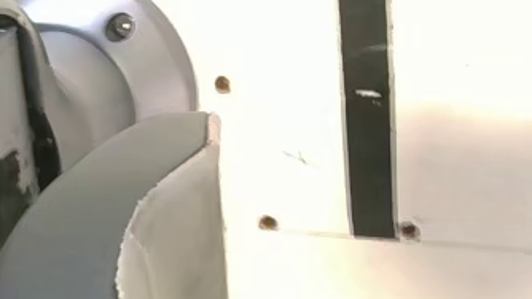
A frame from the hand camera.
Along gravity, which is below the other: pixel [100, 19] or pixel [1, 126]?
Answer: pixel [100, 19]
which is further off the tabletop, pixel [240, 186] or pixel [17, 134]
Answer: pixel [17, 134]
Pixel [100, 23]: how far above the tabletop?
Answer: 20 millimetres
